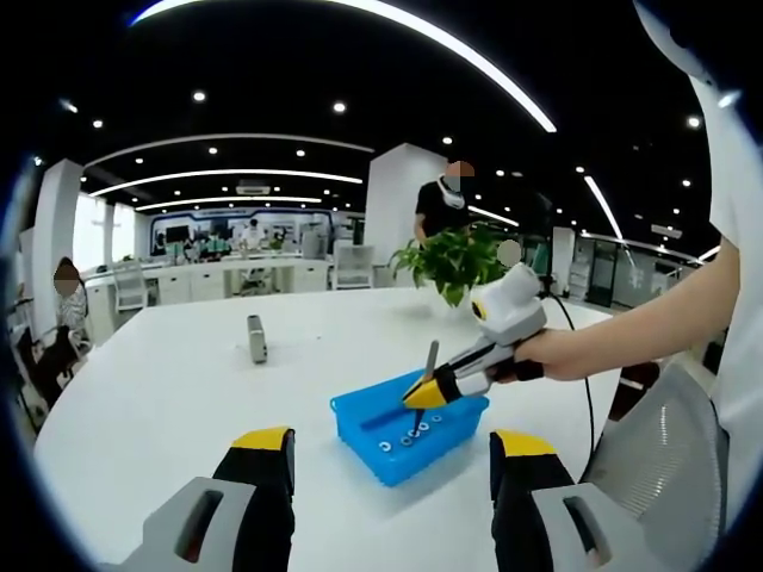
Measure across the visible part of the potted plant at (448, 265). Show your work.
True size ≈ 23.8 cm
Edges: (440, 232), (458, 305)
Size in pixels = sqrt((458 - 440)^2 + (305 - 232)^2) = 75 px
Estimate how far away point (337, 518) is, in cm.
16.7
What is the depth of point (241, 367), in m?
0.411
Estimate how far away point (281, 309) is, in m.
0.823
